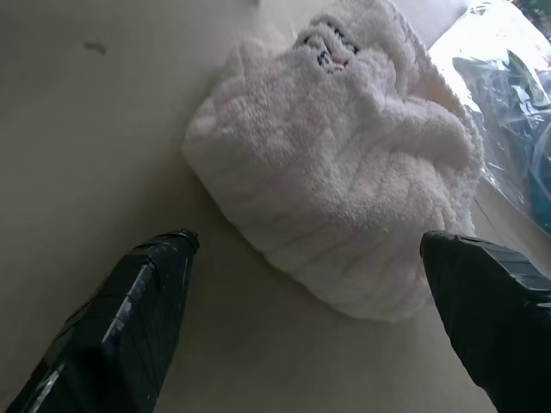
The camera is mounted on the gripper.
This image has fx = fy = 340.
### What is the distance between the camera and the spot at pixel (151, 242) (mm)? Return JSON.
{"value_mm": 85}

### Looking at this photo, what's the depth of the spot at pixel (114, 58) (mm)? Return JSON.
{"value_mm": 143}

### Which object has the greater depth, the spot at pixel (151, 371) or the spot at pixel (382, 314)? Return JSON.
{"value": "spot at pixel (382, 314)"}

